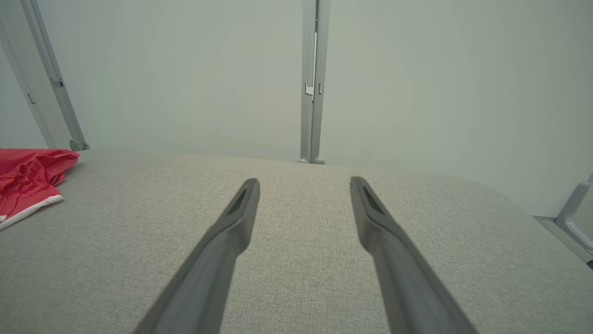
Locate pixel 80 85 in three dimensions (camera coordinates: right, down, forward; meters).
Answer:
(-0.805, -0.300, 0.815)

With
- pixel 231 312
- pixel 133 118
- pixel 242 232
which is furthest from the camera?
pixel 133 118

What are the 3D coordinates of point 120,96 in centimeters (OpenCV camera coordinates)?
(-64.0, -25.2, 80.9)

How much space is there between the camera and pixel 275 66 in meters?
0.688

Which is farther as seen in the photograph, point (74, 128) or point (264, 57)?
point (74, 128)

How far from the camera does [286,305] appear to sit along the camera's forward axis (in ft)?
0.698

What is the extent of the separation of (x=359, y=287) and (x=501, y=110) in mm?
735

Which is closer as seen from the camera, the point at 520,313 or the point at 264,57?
the point at 520,313

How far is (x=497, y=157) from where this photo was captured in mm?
707

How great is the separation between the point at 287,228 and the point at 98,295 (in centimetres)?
20.6

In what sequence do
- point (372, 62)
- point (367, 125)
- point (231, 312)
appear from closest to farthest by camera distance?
point (231, 312), point (372, 62), point (367, 125)

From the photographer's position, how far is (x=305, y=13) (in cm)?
61.9

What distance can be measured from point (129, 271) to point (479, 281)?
37.5 cm

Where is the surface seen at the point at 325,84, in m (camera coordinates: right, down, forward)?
(0.089, -0.249, 0.698)

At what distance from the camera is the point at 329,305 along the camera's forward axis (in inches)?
8.43

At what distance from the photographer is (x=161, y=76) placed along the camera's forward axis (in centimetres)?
75.3

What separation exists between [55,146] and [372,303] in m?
1.206

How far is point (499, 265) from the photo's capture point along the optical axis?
0.846ft

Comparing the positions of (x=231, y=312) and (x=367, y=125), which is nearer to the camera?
(x=231, y=312)

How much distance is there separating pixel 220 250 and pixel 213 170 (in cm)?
39.4

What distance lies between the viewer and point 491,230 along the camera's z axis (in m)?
0.313

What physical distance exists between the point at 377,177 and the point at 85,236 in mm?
461

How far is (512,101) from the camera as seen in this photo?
635 millimetres
